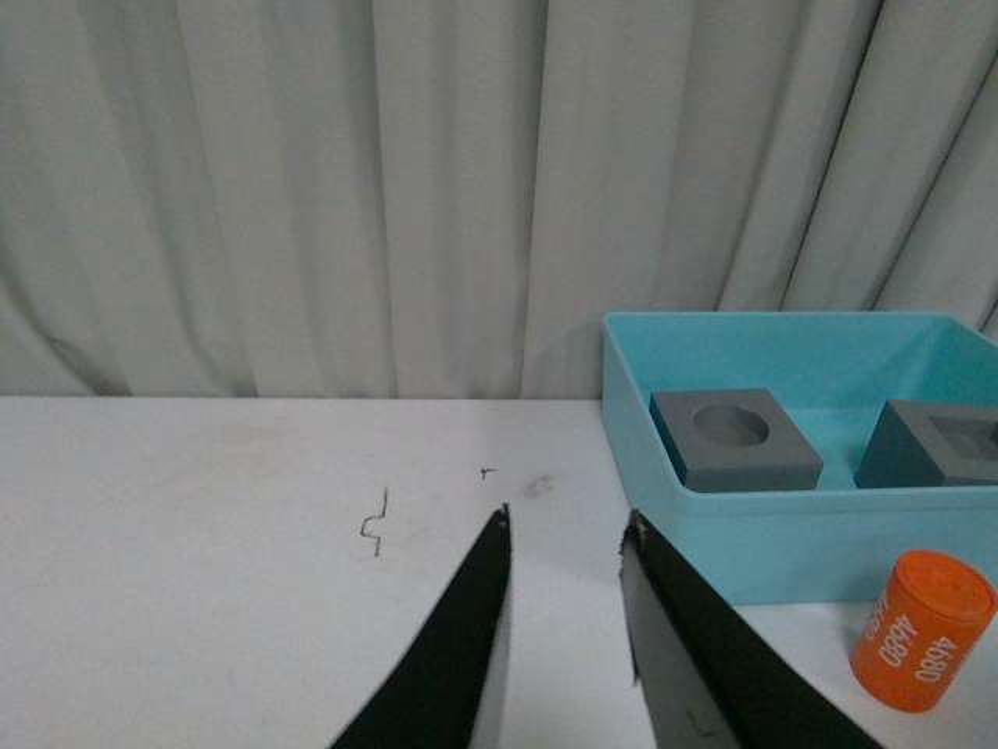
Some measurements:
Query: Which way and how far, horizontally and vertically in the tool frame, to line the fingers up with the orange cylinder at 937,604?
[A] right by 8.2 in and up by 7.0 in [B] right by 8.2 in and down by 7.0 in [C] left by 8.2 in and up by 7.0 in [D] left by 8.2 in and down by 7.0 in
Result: [B] right by 8.2 in and down by 7.0 in
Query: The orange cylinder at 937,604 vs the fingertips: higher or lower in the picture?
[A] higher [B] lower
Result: [B] lower
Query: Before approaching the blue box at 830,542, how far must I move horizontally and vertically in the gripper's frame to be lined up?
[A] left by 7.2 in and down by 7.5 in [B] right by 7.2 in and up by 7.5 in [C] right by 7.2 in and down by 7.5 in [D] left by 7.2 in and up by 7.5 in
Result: [C] right by 7.2 in and down by 7.5 in
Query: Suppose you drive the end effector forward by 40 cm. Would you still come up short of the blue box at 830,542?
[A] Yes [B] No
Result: [B] No
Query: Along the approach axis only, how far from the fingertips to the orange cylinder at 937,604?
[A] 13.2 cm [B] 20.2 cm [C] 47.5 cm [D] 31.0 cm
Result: [A] 13.2 cm
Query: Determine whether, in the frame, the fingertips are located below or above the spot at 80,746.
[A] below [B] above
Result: [B] above
